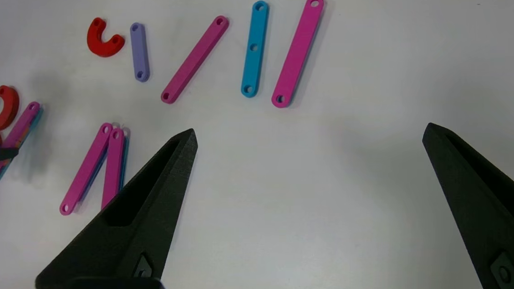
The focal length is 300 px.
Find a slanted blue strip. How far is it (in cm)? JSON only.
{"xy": [136, 29], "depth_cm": 39.9}
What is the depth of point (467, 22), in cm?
28.6
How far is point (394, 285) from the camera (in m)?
0.262
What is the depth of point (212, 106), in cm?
35.1
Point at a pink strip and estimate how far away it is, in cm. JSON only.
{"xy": [213, 33], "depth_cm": 36.0}
